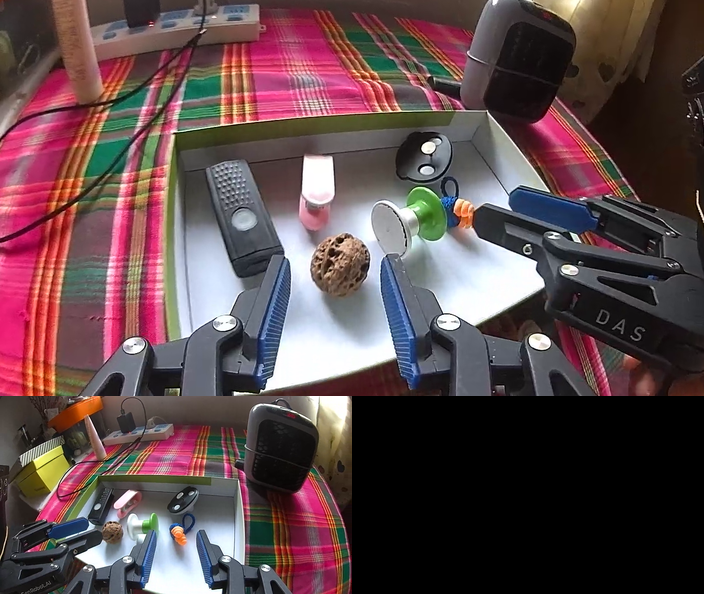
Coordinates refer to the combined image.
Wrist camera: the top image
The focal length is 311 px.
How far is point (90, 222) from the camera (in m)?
0.155
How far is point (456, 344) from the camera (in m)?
0.068
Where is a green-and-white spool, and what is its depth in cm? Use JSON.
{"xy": [410, 219], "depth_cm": 16.2}
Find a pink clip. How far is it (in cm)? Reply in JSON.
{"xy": [317, 198], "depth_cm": 16.4}
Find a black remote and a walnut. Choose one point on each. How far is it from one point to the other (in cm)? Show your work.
Black remote: pixel (242, 217), depth ~ 15.2 cm
Walnut: pixel (340, 264), depth ~ 13.9 cm
Offset across the image ~ 5.3 cm
Depth offset = 15.2 - 13.9 = 1.3 cm
Distance = sqrt(offset across the image**2 + depth offset**2) = sqrt(5.3**2 + 1.3**2) = 5.5 cm
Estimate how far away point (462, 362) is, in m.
0.061
